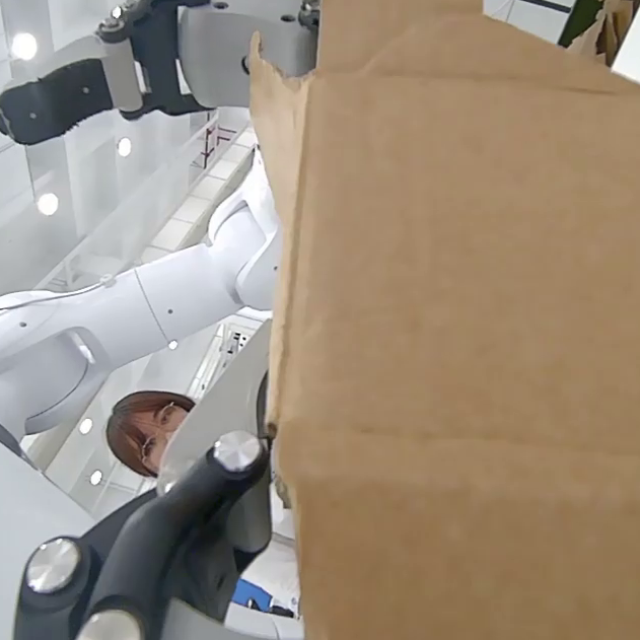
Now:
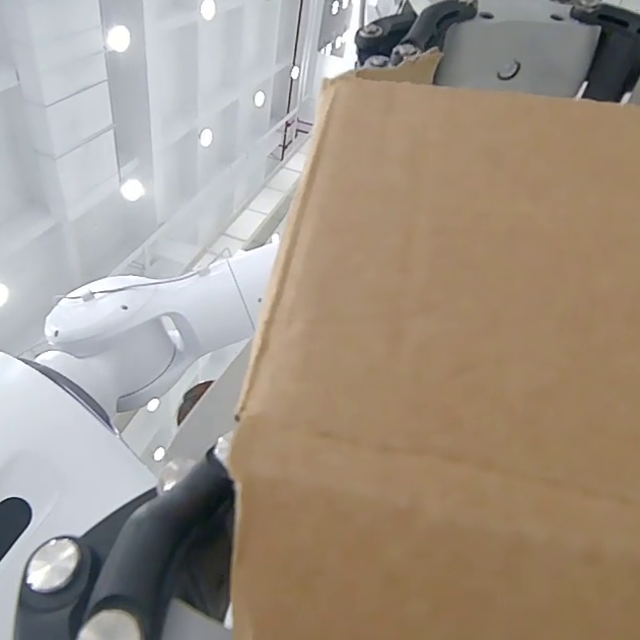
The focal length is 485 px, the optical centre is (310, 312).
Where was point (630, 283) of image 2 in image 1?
moved
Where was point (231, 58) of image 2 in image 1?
hidden
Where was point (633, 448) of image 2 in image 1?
moved
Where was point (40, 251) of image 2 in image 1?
out of view
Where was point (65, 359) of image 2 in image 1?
out of view
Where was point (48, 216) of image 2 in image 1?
out of view
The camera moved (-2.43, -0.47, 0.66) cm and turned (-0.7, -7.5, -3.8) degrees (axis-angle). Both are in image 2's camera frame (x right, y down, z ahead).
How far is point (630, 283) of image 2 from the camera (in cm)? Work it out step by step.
Match in image 1: it moved, so can't triangulate
Depth ≈ 6.8 cm
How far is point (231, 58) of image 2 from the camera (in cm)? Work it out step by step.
Match in image 1: hidden, so can't triangulate
Depth ≈ 556.7 cm
